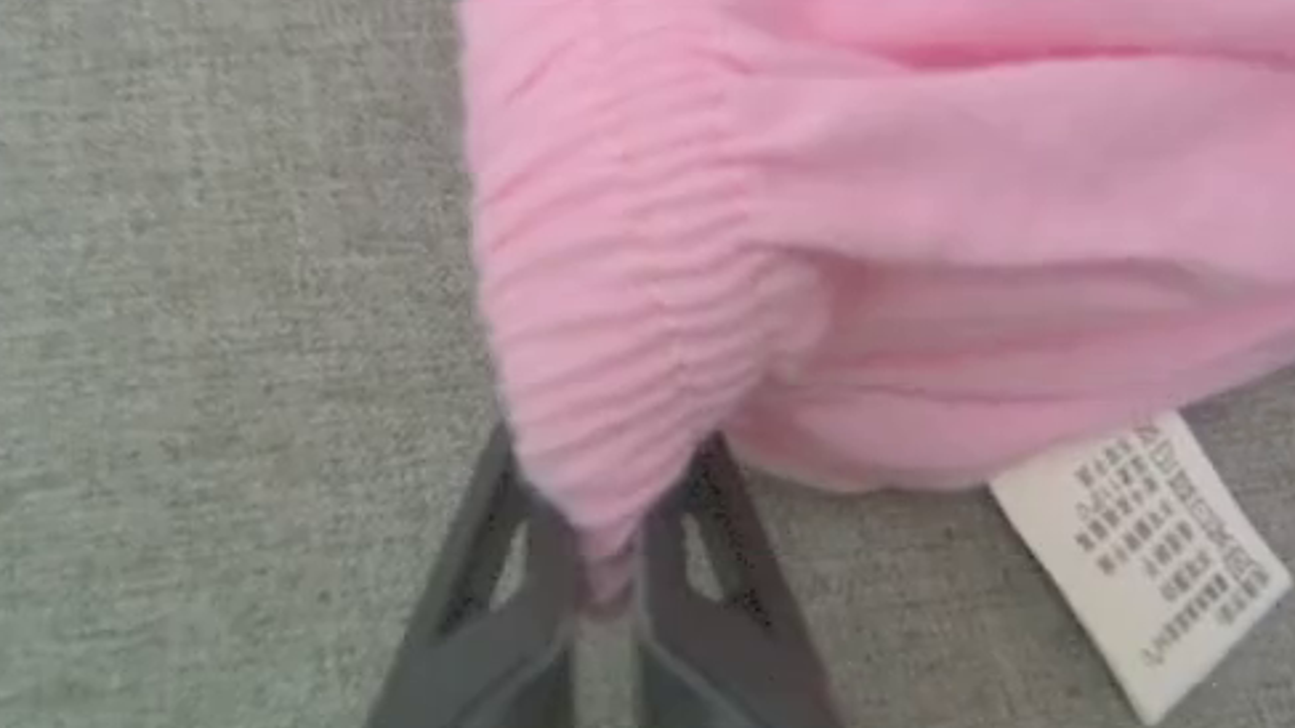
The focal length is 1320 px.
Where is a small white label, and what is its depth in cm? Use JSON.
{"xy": [1126, 514], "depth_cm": 12.7}
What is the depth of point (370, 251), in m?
0.131
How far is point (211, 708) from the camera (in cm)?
10.9
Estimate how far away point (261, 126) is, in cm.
13.6
